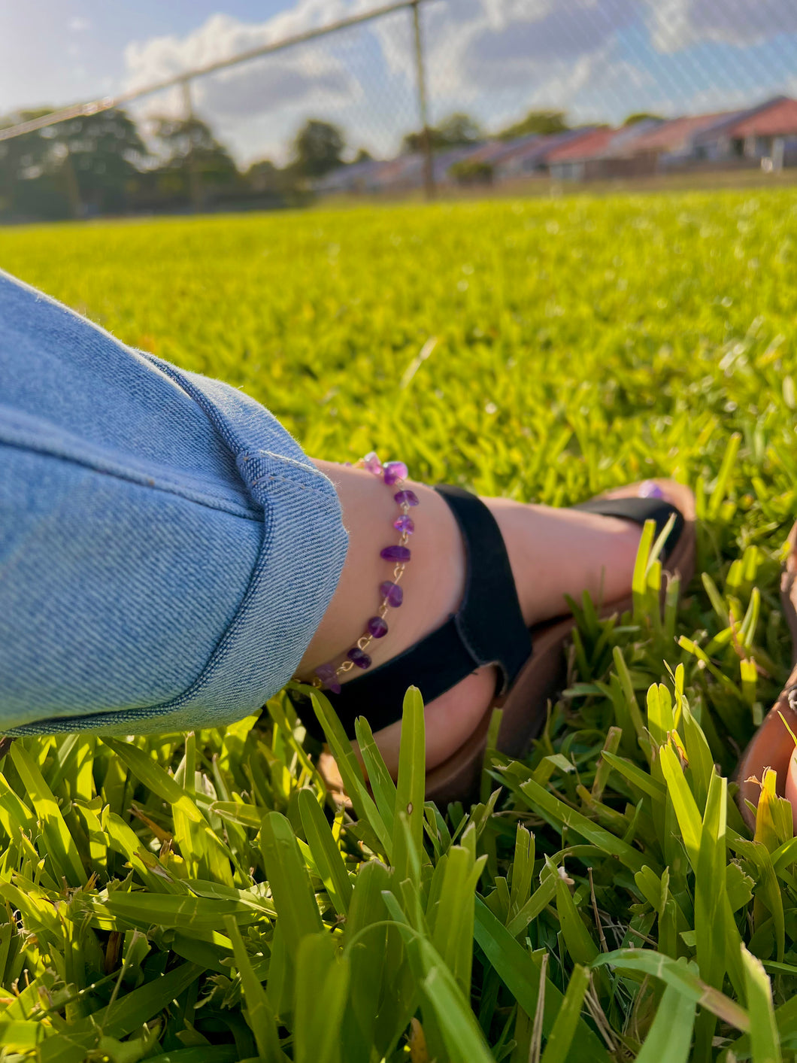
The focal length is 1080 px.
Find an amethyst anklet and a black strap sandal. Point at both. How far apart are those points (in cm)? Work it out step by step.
Amethyst anklet: at (389, 584), depth ≈ 42.6 cm
Black strap sandal: at (491, 638), depth ≈ 44.4 cm
Offset across the image ≈ 4.8 cm
Depth offset = 44.4 - 42.6 = 1.8 cm
Distance = sqrt(offset across the image^2 + depth offset^2) = sqrt(4.8^2 + 1.8^2) = 5.1 cm
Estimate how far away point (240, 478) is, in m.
0.36
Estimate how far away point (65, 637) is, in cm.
32.0
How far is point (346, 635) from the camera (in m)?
0.42
